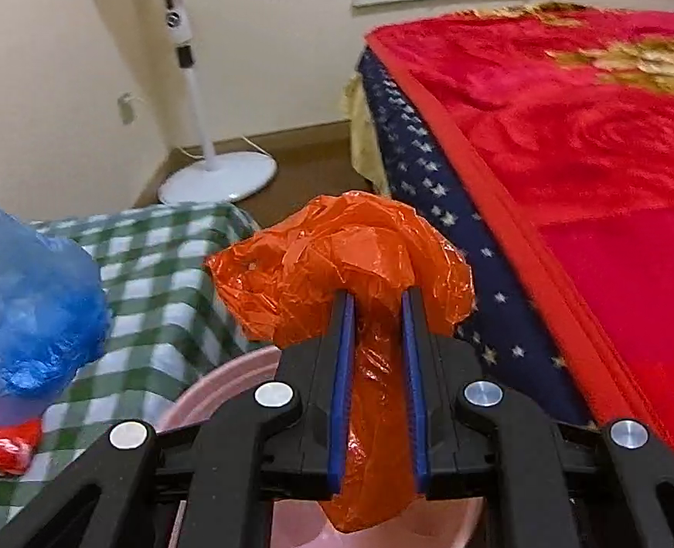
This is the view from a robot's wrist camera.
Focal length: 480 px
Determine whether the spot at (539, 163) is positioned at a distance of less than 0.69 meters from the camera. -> Yes.
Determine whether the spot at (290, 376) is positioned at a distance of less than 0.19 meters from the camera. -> Yes.
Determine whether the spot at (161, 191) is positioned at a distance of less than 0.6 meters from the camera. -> No.
